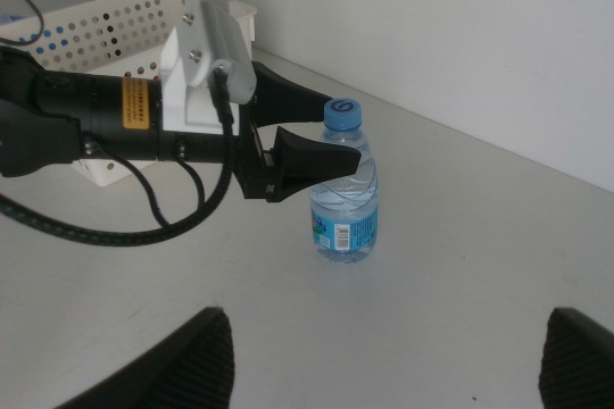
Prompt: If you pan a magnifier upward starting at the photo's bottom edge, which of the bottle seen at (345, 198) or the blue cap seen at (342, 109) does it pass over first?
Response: The bottle.

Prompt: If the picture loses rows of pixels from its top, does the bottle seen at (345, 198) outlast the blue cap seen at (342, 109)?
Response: Yes.

